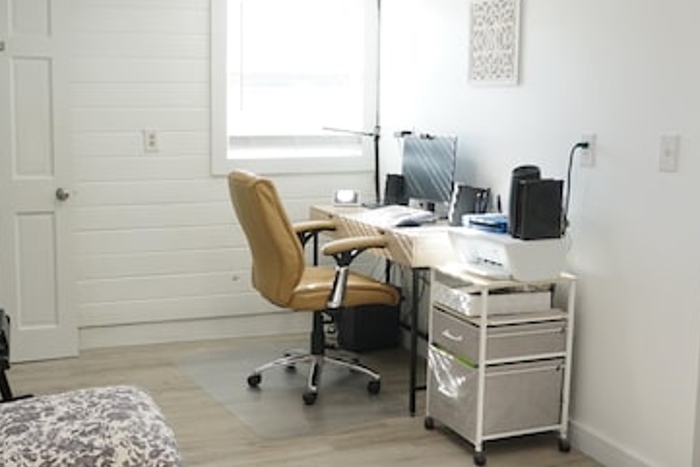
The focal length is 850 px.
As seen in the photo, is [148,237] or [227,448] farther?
[148,237]

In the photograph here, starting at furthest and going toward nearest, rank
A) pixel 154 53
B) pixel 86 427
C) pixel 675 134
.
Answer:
1. pixel 154 53
2. pixel 675 134
3. pixel 86 427

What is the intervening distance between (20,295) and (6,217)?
0.41 m

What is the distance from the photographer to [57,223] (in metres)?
4.33

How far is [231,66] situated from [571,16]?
2.06 m

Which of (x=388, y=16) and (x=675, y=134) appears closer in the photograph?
(x=675, y=134)

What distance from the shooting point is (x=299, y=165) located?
4.96 metres

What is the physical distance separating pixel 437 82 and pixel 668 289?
182 centimetres

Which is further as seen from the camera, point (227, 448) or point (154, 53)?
point (154, 53)

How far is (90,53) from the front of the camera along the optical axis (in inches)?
172

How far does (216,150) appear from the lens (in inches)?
187

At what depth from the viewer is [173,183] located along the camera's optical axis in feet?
15.4

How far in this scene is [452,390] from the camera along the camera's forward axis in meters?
3.37

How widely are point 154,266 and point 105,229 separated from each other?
13.6 inches

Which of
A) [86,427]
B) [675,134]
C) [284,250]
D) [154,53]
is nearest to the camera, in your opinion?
[86,427]

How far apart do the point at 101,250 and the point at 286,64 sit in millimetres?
1503

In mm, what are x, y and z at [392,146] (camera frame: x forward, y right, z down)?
(4978, 241, -508)

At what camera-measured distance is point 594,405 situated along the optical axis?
3.34 meters

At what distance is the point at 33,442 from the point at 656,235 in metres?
2.12

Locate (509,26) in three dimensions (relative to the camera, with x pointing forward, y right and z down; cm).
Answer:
(372, 67, -89)

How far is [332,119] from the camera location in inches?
199

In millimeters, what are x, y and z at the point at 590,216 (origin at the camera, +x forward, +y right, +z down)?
(3306, 896, -66)

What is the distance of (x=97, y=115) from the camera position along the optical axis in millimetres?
4440
